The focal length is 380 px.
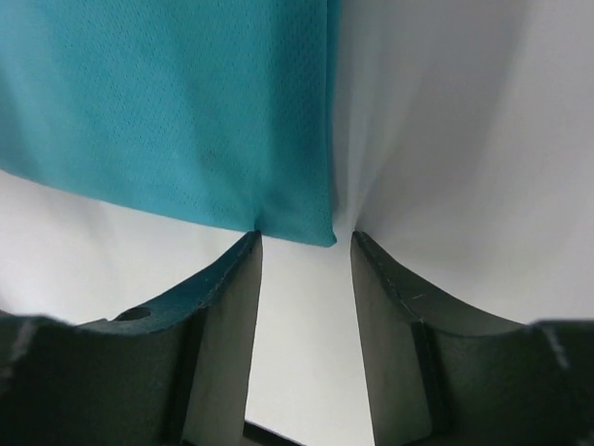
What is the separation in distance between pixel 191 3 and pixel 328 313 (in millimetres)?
133

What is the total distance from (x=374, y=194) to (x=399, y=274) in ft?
0.159

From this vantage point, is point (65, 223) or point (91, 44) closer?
point (91, 44)

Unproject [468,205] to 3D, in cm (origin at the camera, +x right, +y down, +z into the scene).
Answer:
(5.7, -0.6, 12.7)

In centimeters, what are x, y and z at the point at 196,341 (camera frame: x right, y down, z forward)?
(-1.8, 2.1, 6.9)

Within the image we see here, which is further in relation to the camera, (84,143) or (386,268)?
(84,143)

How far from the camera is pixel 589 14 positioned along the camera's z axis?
0.092 m

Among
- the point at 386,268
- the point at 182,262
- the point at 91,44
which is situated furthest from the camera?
the point at 182,262

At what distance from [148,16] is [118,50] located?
21 mm

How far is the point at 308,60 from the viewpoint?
11.5 cm

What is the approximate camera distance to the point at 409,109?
12.0 cm

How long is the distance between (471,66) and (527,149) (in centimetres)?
3.0

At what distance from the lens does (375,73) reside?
118mm

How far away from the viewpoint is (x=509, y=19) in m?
0.099

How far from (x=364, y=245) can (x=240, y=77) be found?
0.225 feet

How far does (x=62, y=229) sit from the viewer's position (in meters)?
0.233

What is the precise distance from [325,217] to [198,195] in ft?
0.180

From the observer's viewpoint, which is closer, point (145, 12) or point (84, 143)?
point (145, 12)

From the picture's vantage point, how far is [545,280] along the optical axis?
5.08 inches

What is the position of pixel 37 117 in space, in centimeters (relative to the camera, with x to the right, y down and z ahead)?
(-12.0, -4.9, 18.0)

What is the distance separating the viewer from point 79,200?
21.2 cm

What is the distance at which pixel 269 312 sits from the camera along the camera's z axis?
194mm

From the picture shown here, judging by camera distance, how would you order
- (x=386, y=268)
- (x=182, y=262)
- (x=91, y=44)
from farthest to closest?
(x=182, y=262) → (x=91, y=44) → (x=386, y=268)
